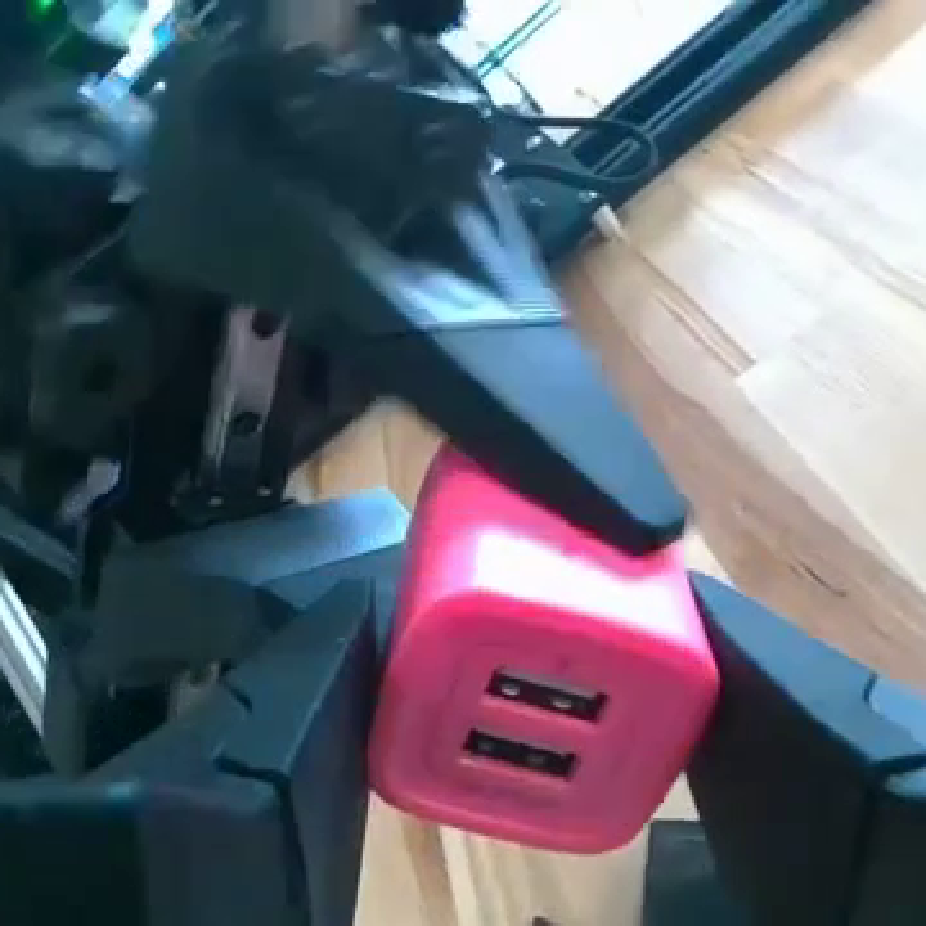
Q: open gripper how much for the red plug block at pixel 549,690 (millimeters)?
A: About 33 millimeters across.
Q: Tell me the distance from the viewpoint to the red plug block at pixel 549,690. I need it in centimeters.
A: 8.5 centimeters from the camera.
